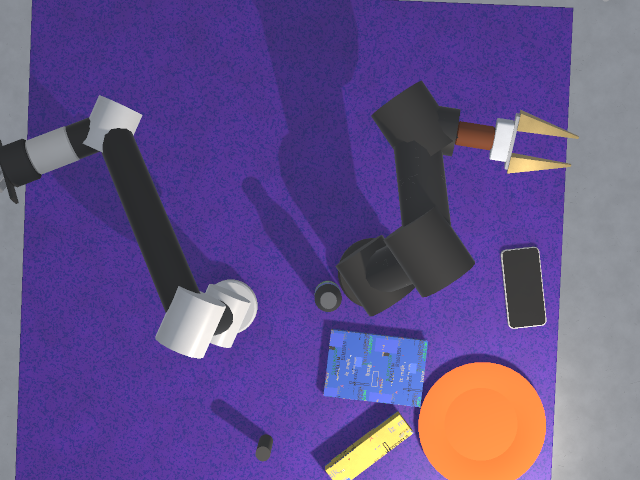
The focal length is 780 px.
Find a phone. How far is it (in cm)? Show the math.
Position in the image: (523, 287)
Opposite edges: (519, 248), (527, 326)
Size in the image = sqrt((527 - 519)^2 + (326 - 248)^2) = 78 px
True size: about 15.8 cm
Depth = focal length * true size / size in the image = 780 * 15.8 / 78 = 158.0 cm
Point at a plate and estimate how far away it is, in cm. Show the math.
Position in the image: (482, 423)
Opposite edges: (419, 421), (545, 421)
Size in the image = 545 - 419 = 126 px
True size: about 25.2 cm
Depth = focal length * true size / size in the image = 780 * 25.2 / 126 = 156.0 cm
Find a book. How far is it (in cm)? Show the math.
Position in the image: (375, 368)
Opposite edges: (327, 362), (423, 373)
Size in the image = sqrt((423 - 327)^2 + (373 - 362)^2) = 97 px
True size: about 19.3 cm
Depth = focal length * true size / size in the image = 780 * 19.3 / 97 = 155.2 cm
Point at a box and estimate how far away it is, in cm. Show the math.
Position in the image: (369, 448)
Opposite edges: (360, 438), (376, 460)
Size in the image = sqrt((376 - 360)^2 + (460 - 438)^2) = 27 px
True size: about 5.4 cm
Depth = focal length * true size / size in the image = 780 * 5.4 / 27 = 156.0 cm
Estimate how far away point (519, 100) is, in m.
1.57
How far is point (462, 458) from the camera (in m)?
1.57
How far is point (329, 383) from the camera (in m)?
1.56
